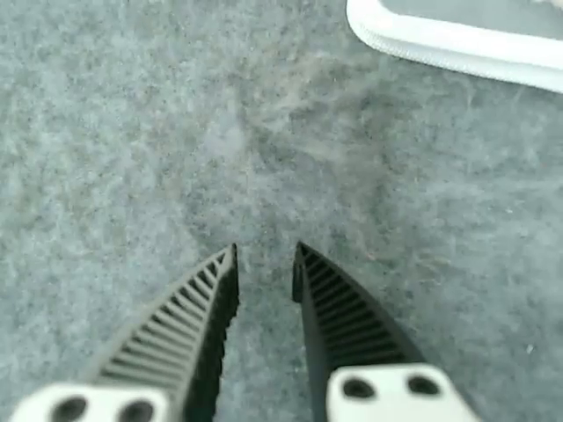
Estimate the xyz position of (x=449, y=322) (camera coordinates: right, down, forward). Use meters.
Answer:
(0.066, 0.042, 0.156)

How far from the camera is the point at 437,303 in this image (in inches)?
6.20

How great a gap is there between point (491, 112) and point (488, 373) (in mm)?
107

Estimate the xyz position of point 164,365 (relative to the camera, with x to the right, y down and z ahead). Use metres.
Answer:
(-0.025, 0.032, 0.085)

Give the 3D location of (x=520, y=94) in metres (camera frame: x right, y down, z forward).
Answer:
(0.103, -0.051, 0.171)

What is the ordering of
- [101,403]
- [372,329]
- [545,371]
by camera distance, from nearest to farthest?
[101,403]
[372,329]
[545,371]

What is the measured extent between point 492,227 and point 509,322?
0.04m

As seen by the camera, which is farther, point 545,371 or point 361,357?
point 545,371

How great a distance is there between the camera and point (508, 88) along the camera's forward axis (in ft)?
0.56

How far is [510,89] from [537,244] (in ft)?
0.22

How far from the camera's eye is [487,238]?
0.16m

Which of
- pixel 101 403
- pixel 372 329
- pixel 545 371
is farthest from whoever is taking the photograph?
pixel 545 371

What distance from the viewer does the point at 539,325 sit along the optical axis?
152 millimetres

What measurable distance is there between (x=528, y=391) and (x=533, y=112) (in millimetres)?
113

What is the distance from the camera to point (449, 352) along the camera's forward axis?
153 millimetres

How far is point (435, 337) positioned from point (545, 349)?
41 mm

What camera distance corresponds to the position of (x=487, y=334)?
154mm

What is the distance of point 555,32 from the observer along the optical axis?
0.17 meters

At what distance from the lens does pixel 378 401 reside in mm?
72

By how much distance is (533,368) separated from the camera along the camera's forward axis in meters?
0.15

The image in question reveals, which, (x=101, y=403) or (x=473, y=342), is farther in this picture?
(x=473, y=342)

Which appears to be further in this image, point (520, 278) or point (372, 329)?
point (520, 278)
